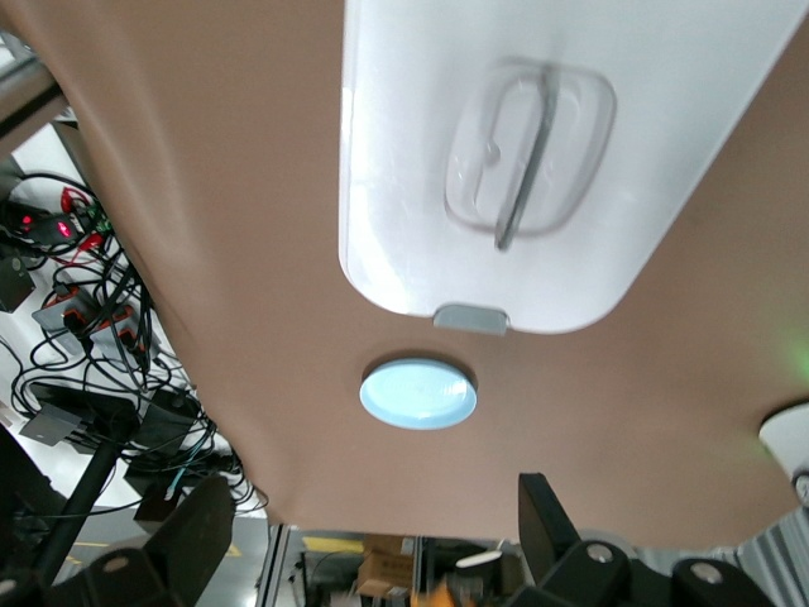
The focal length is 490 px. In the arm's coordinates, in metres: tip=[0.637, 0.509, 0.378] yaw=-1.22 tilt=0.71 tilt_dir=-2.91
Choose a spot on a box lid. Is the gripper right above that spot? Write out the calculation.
Box lid: pixel (416, 152)
Going straight down, the gripper lands at: (420, 143)
Gap right in the image ≈ -0.002 m
Gap up in the image ≈ -0.007 m
Image right, in the arm's axes = (cos(yaw), sin(yaw)) = (cos(-1.22), sin(-1.22)) = (0.344, -0.939)
Image up, in the arm's axes = (-sin(yaw), cos(yaw)) = (0.939, 0.344)
Move = gap right * image right + gap up * image up = -0.002 * (0.344, -0.939) + (-0.007) * (0.939, 0.344) = (-0.007, -0.001) m
Target = tip + move = (0.637, 0.509) + (-0.007, -0.001) = (0.630, 0.508) m
Distance to move = sqrt((-0.007)^2 + (-0.001)^2) = 0.007 m
Lined up (within 0.02 m)? 0.007 < 0.02, so yes
